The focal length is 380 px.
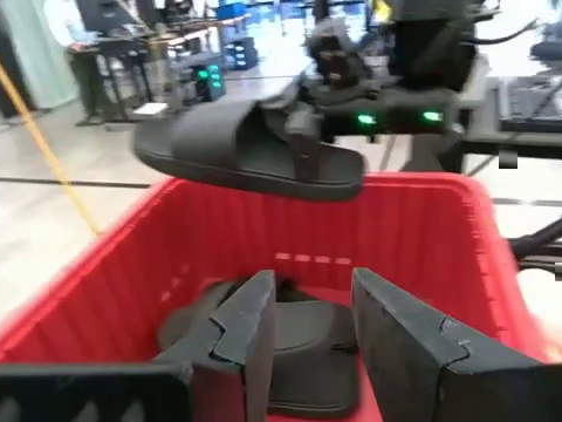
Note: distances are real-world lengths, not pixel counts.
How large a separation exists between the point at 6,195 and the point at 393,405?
12.022 ft

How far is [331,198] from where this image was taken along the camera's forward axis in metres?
0.36

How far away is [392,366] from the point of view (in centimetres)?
7.8

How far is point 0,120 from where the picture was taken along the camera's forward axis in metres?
4.83

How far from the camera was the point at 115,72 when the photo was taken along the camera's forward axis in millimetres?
4001

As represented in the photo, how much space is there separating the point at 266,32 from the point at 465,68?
6308 mm

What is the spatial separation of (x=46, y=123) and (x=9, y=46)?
3.409 feet

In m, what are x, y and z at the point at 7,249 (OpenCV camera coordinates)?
(-1.714, 0.239, 2.333)

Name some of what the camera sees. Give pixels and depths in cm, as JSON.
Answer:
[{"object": "wide strap", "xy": [213, 131], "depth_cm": 35.1}]

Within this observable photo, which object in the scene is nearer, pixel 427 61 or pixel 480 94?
pixel 427 61

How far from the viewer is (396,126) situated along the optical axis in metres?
0.36

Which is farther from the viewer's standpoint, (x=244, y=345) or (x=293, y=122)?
(x=293, y=122)

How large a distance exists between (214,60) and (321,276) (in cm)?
472.7

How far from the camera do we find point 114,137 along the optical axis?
12.947 feet

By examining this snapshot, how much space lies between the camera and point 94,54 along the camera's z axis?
378.1cm

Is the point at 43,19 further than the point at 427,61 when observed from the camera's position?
Yes

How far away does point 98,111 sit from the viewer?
4.42m

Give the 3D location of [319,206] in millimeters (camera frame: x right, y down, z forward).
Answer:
(53, -6, 536)
